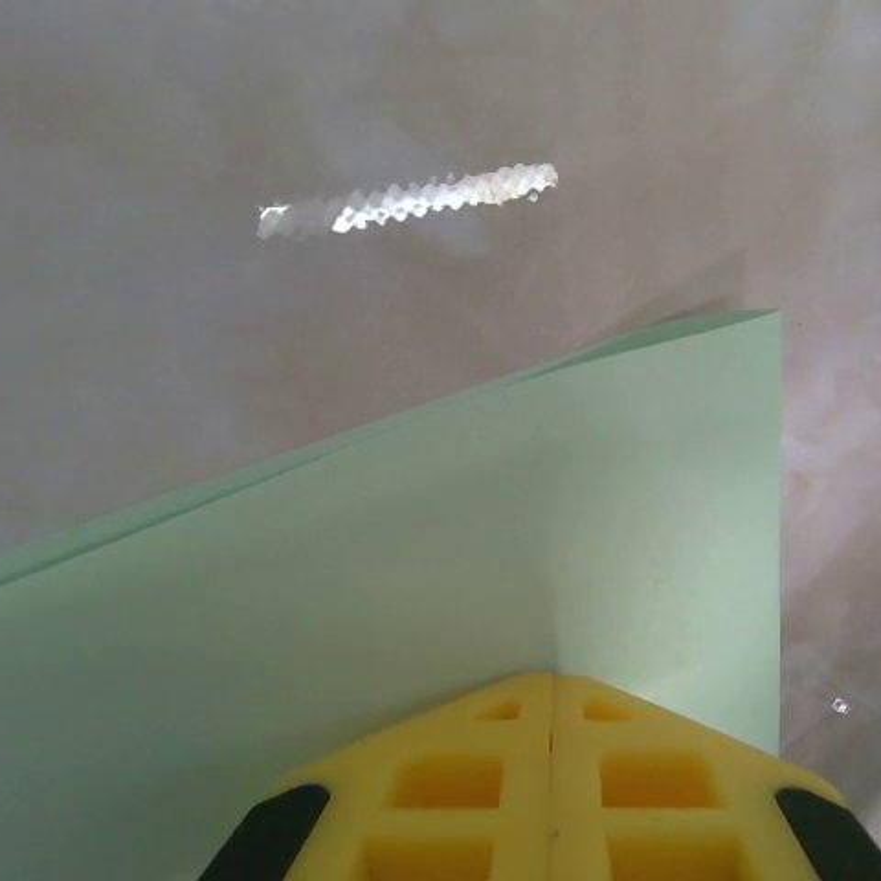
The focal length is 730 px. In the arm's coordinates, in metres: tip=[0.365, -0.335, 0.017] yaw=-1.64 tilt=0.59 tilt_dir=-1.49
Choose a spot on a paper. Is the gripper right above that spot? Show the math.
Paper: at (571, 514)
Spot straight below the gripper: (547, 705)
Gap right in the picture ≈ 0.003 m
Gap up in the picture ≈ 0.027 m
Picture right, in the arm's axes = (cos(yaw), sin(yaw)) = (cos(-1.64), sin(-1.64)) = (-0.069, -0.998)
Picture up, in the arm's axes = (-sin(yaw), cos(yaw)) = (0.998, -0.069)
Move = gap right × picture right + gap up × picture up = 0.003 × (-0.069, -0.998) + 0.027 × (0.998, -0.069) = (0.027, -0.005) m
Target = tip + move = (0.365, -0.335) + (0.027, -0.005) = (0.392, -0.340) m
Length of the move = √(0.027² + (-0.005)²) = 0.027 m
Lined up (within 0.02 m)? 0.027 ≥ 0.02, so no
